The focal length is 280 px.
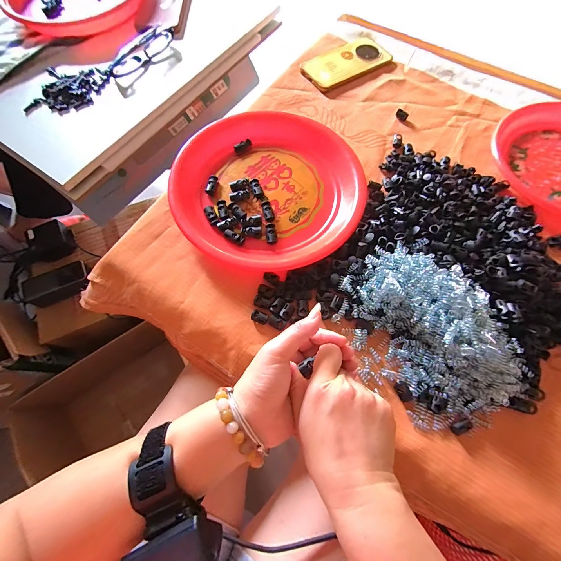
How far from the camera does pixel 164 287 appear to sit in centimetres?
34.8

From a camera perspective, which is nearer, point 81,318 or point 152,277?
point 152,277

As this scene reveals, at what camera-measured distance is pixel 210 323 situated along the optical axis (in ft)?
1.092

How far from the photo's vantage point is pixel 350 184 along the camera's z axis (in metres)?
0.395

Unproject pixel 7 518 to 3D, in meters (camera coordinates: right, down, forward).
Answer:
(-0.202, 0.176, 0.209)

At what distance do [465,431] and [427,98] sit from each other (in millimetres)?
511

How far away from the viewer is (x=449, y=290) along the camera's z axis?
0.968 ft

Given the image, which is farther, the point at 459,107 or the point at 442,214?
the point at 459,107

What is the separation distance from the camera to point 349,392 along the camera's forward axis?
234 mm

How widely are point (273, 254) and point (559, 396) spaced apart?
357mm

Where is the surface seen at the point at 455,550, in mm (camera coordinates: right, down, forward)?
(296, 455, 475)

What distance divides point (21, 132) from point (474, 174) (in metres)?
0.679

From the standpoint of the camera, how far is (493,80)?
0.498 m

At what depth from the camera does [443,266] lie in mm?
313

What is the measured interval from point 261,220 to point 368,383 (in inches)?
9.38

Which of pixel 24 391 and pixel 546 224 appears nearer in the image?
pixel 546 224

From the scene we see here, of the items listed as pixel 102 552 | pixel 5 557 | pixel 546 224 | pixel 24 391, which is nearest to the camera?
pixel 5 557

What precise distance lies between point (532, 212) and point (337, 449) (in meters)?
0.410

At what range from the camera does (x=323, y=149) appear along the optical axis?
0.419 meters

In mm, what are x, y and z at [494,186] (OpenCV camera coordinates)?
(310, -136, 408)

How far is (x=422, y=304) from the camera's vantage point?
30.0 centimetres

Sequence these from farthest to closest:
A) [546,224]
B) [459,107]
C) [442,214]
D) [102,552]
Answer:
[459,107] → [546,224] → [442,214] → [102,552]

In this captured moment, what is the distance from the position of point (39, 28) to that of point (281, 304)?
2.190ft
